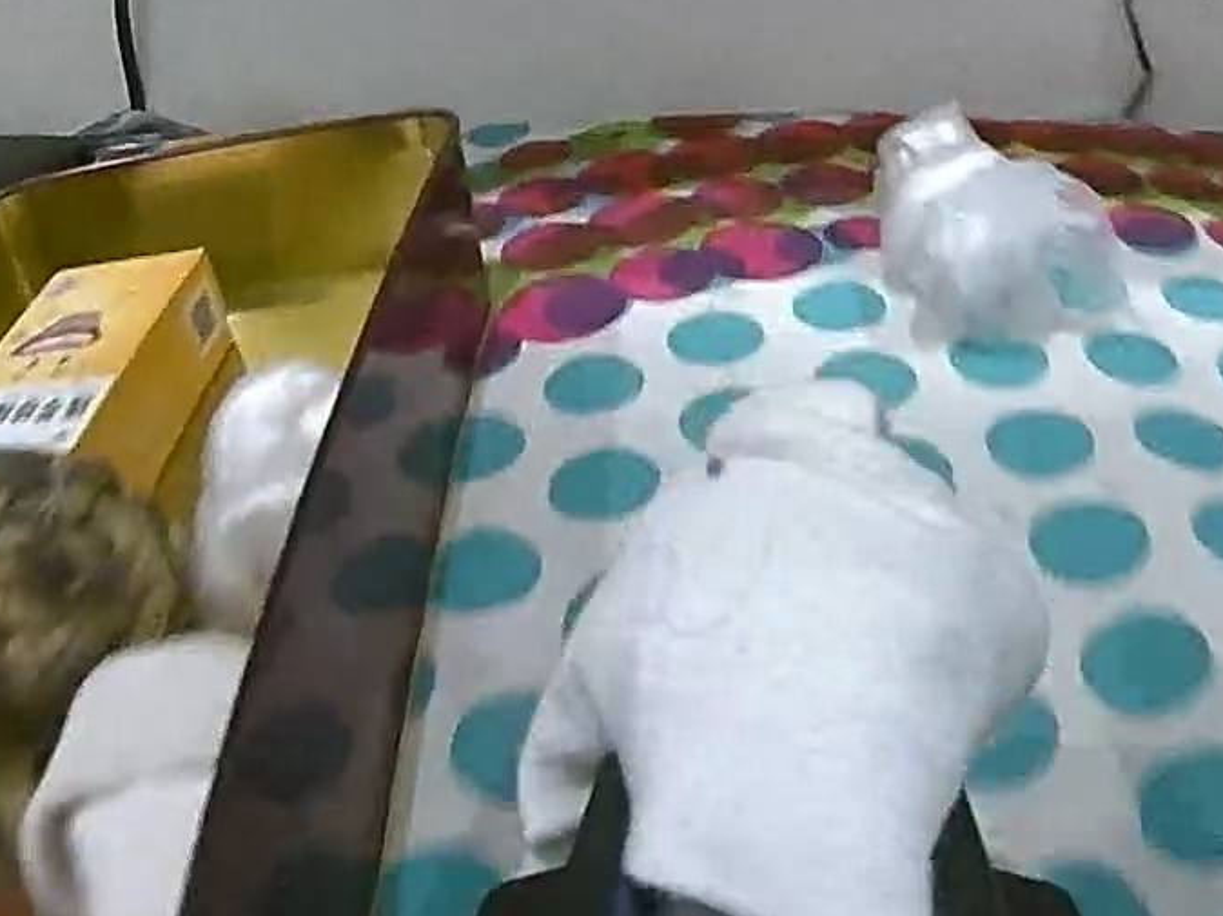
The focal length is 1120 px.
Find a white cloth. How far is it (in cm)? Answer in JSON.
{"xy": [797, 646], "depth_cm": 11.0}
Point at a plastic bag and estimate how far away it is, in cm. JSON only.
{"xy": [998, 245], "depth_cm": 25.5}
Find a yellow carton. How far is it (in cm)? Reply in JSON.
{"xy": [113, 360], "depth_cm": 22.3}
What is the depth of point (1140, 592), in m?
0.211
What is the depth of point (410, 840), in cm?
17.4
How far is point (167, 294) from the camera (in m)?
0.246
